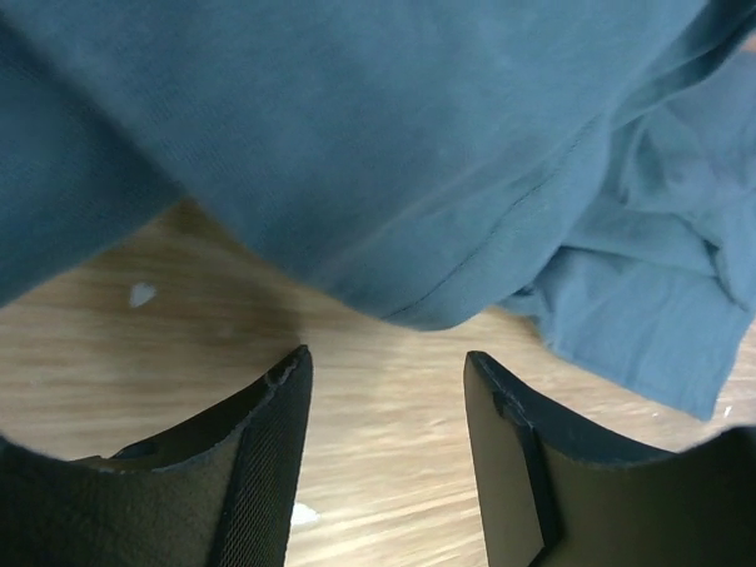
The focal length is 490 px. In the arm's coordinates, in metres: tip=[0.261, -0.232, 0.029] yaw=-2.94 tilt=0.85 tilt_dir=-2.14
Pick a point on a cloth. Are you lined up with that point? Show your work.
Cloth: pixel (621, 180)
Going straight down, the gripper lands at: (356, 345)
Error right in the image ~ 0.118 m
Error up in the image ~ 0.049 m
Image right, in the arm's axes = (cos(yaw), sin(yaw)) = (cos(-2.94), sin(-2.94)) = (-0.980, -0.200)
Image up, in the arm's axes = (-sin(yaw), cos(yaw)) = (0.200, -0.980)
Move = error right * image right + error up * image up = 0.118 * (-0.980, -0.200) + 0.049 * (0.200, -0.980) = (-0.106, -0.072) m
Target = tip + move = (0.261, -0.232) + (-0.106, -0.072) = (0.155, -0.304) m
Distance to move = sqrt((-0.106)**2 + (-0.072)**2) = 0.128 m
Lined up (within 0.02 m)? 0.128 >= 0.02, so no
